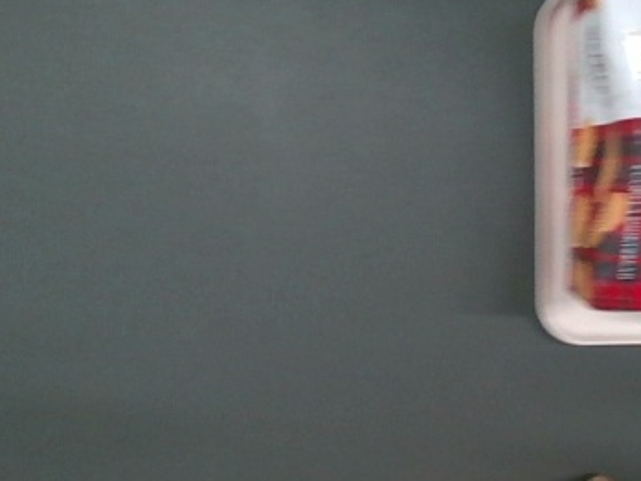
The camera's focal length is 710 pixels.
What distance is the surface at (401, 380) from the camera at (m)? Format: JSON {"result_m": 0.567}
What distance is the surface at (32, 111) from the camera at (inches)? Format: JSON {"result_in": 24.3}
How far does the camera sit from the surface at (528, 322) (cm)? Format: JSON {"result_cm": 54.0}
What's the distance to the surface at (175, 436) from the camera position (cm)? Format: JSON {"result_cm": 61.7}
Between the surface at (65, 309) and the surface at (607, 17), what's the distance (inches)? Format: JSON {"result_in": 18.8}
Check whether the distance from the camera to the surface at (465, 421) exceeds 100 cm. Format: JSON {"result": false}
